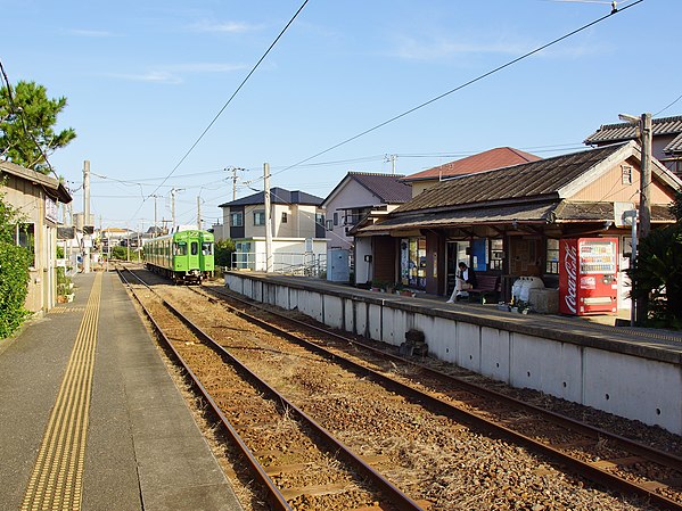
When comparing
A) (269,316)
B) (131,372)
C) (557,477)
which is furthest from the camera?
(269,316)

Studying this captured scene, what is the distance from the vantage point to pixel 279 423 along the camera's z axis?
7.42 meters

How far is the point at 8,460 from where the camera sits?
551 centimetres

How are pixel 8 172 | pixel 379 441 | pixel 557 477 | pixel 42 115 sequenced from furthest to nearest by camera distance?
pixel 42 115, pixel 8 172, pixel 379 441, pixel 557 477

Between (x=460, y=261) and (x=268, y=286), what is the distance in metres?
9.00

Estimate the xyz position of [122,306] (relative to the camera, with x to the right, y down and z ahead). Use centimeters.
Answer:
(-708, 166, 2093)

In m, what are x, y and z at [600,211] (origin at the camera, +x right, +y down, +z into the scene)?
(5.57, -0.95, 14.12)

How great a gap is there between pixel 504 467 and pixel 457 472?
0.45 m

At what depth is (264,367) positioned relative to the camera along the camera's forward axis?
1115cm

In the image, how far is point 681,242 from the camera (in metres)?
10.2

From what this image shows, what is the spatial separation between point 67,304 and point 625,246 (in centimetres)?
1659

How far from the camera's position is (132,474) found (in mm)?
5296

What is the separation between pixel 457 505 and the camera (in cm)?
496

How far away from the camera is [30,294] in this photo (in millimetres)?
16407

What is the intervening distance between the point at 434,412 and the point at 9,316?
8.70 m

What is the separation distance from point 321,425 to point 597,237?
8409mm

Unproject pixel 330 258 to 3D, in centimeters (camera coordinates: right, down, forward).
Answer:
(-47, 16, 2948)

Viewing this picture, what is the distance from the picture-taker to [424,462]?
602 centimetres

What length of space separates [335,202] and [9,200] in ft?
82.8

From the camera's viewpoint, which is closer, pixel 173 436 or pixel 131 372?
pixel 173 436

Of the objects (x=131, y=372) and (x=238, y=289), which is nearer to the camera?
(x=131, y=372)

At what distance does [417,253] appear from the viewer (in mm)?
20621

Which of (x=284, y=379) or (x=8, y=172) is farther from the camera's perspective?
(x=8, y=172)
